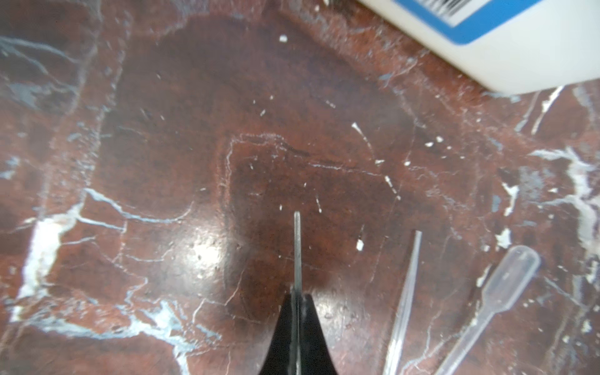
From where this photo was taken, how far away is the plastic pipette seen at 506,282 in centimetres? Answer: Roughly 12 cm.
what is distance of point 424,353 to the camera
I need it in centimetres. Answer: Roughly 12 cm.
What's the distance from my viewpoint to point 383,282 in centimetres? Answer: Roughly 11 cm.
